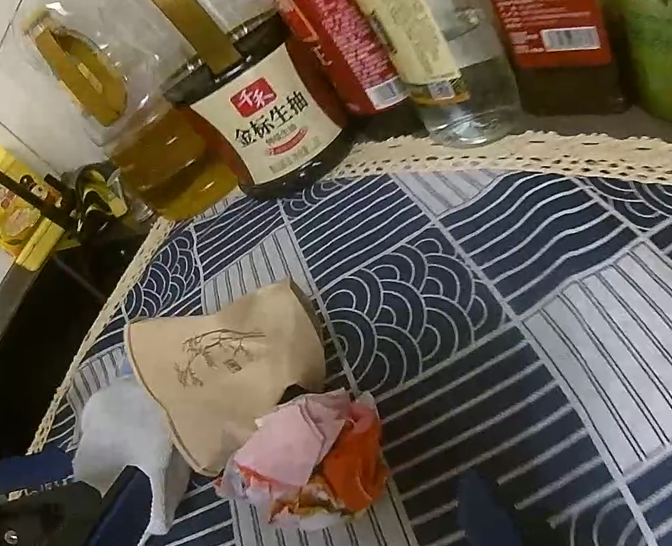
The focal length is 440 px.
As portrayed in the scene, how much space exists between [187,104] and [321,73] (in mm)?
89

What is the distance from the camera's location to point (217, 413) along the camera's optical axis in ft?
0.55

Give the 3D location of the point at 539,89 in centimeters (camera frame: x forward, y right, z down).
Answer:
(21.9, 11.7, -11.1)

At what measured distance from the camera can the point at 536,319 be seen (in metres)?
0.16

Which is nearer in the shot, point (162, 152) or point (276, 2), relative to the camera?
point (276, 2)

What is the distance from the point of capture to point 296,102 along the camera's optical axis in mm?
266

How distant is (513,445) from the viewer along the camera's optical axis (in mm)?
133

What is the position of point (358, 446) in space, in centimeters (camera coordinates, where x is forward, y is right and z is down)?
(13.0, 0.8, 5.4)

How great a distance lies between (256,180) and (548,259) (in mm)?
202

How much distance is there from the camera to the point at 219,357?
0.16 metres

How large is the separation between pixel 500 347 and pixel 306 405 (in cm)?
8.0

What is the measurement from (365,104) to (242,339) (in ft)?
0.62

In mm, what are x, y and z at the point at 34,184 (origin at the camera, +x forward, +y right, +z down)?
(623, -512, -182)

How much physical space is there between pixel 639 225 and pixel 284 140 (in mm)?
211

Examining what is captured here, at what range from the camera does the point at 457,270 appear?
0.19 meters

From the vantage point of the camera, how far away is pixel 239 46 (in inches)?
9.42

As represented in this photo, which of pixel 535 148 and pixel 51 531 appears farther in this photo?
pixel 535 148

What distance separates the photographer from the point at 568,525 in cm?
10.6

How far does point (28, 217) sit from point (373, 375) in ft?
2.33

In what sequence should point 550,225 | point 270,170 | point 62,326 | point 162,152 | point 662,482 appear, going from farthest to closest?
point 62,326 > point 162,152 > point 270,170 > point 550,225 > point 662,482

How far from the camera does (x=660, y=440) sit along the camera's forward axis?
107mm

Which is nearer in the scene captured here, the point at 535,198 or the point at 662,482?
the point at 662,482

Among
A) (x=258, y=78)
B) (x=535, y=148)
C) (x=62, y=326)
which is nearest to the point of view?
(x=535, y=148)
